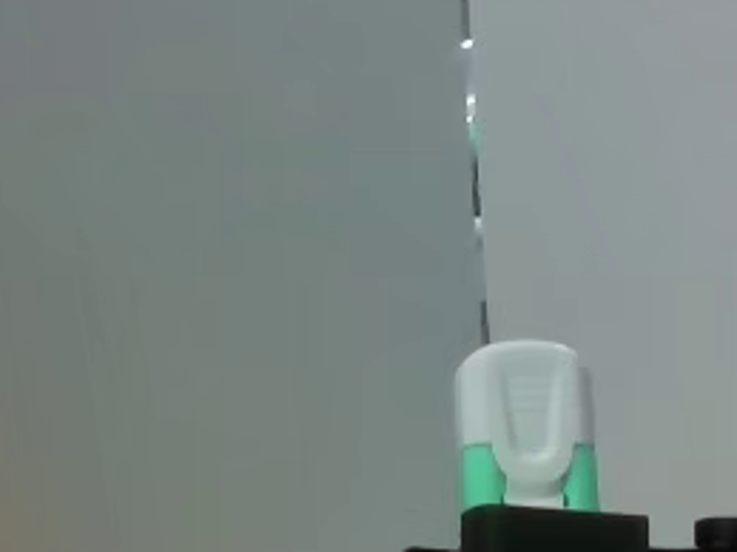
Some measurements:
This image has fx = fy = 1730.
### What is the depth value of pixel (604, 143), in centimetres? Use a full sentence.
The distance from the camera to pixel (604, 143) comes out to 77.2 centimeters.

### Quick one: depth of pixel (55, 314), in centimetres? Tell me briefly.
In camera coordinates, pixel (55, 314) has a depth of 57.1 centimeters.

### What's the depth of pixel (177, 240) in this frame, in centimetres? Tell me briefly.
In camera coordinates, pixel (177, 240) has a depth of 62.7 centimeters.

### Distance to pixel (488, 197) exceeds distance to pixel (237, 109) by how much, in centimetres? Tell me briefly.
The extra depth of pixel (488, 197) over pixel (237, 109) is 13.6 centimeters.

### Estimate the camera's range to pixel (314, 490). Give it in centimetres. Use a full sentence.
Seen from the camera, pixel (314, 490) lies at a depth of 68.3 centimeters.

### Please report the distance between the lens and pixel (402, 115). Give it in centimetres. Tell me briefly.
The image puts pixel (402, 115) at a depth of 75.6 centimeters.

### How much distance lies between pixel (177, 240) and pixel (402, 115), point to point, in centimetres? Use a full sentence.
In the real scene, pixel (177, 240) and pixel (402, 115) are separated by 16.2 centimeters, point to point.

